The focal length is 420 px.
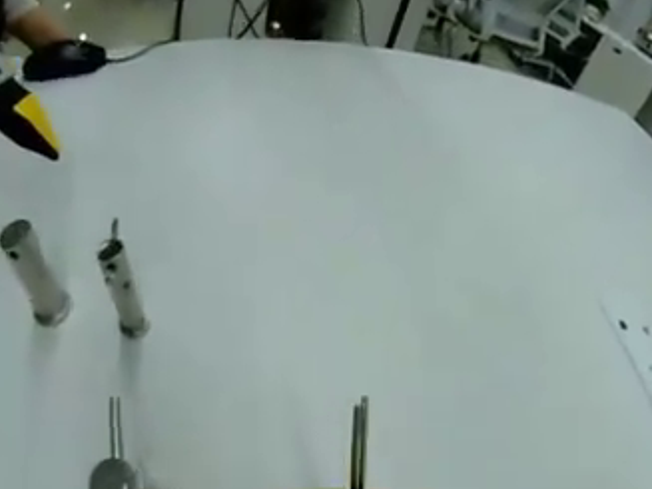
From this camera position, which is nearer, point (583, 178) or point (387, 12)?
point (583, 178)

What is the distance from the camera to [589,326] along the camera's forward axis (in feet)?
0.93

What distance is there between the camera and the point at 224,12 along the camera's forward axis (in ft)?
5.79

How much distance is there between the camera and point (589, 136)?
0.56 metres

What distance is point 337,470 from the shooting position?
0.605 feet

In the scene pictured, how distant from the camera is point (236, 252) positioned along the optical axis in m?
0.27

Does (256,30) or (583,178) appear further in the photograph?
(256,30)

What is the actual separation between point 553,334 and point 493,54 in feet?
10.58

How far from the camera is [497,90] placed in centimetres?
56.7

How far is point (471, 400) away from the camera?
224mm

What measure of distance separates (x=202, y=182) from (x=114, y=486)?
0.23m

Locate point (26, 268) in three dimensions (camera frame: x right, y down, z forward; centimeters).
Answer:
(-14.8, 0.6, 17.1)

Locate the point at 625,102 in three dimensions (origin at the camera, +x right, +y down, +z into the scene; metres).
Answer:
(2.237, -1.190, 2.527)

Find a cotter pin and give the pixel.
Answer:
(359, 444)

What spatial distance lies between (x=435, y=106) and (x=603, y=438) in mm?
388

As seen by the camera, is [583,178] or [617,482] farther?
[583,178]

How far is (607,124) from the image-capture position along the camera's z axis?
2.115 feet

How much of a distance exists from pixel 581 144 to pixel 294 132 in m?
0.43
